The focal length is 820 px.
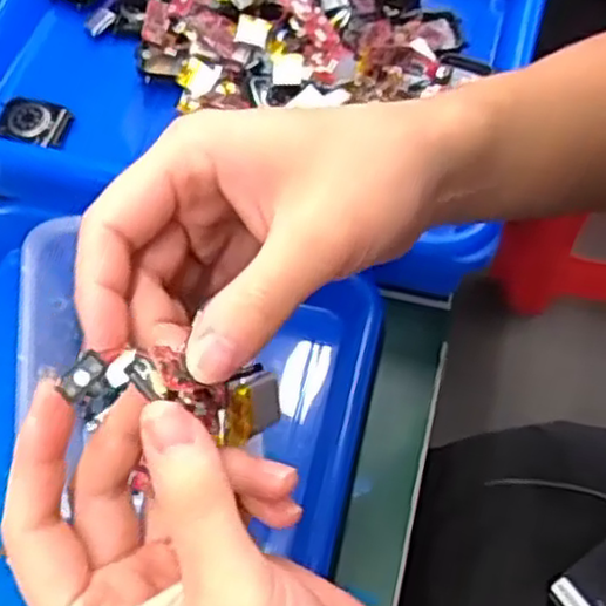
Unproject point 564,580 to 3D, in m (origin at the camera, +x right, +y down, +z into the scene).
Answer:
(0.142, 0.152, 0.454)

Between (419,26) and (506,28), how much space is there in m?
0.08

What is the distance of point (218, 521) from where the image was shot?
8.66 inches

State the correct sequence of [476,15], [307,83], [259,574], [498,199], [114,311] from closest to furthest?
[259,574], [114,311], [498,199], [307,83], [476,15]

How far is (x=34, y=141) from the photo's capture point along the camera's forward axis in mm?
474

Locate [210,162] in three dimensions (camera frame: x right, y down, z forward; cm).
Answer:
(-2.9, -4.4, 25.4)

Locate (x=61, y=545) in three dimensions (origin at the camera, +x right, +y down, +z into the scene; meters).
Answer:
(-0.070, 0.070, 0.234)

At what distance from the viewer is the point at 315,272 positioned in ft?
0.82

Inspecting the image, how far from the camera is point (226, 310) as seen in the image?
0.814 feet

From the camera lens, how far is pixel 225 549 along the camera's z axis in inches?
8.59

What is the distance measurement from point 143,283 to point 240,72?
0.27 m

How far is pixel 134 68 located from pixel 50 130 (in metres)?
0.07

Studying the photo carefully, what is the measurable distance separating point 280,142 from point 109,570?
0.14 meters

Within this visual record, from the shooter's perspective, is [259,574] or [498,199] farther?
[498,199]

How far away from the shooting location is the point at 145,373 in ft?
0.76

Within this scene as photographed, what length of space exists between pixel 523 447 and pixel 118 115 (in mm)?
352

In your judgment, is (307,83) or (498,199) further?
(307,83)

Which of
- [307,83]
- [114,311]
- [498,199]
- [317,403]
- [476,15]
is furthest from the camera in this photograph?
[476,15]

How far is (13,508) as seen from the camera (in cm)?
23.0

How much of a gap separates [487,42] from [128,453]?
0.44 metres

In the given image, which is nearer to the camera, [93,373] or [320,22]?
[93,373]

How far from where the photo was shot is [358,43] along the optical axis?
0.50 meters

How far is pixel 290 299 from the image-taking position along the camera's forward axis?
0.25m
